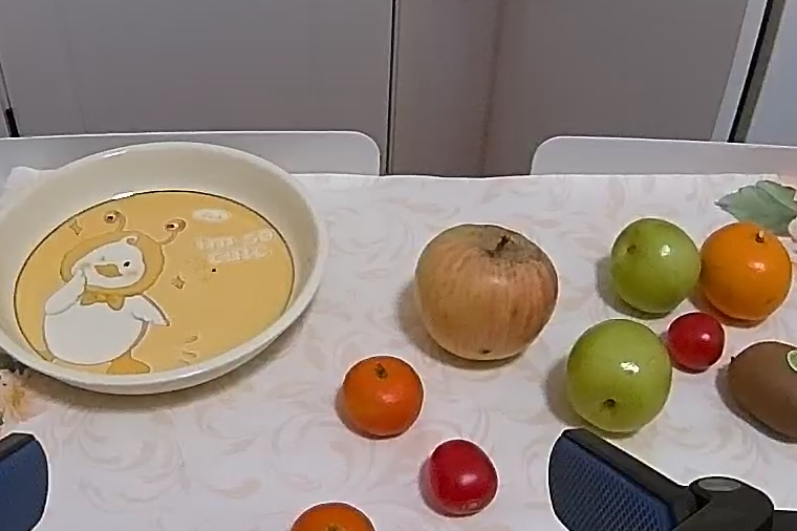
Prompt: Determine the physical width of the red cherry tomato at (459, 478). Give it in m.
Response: roughly 0.034 metres

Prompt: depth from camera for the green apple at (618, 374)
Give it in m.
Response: The depth is 0.340 metres.

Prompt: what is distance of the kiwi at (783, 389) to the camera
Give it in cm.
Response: I'd say 33.8 centimetres.

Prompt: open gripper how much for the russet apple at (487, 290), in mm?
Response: 72 millimetres

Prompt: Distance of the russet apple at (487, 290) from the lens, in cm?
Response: Roughly 36.3 centimetres.

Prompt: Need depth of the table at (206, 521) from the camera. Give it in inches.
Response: It's about 13.3 inches away.

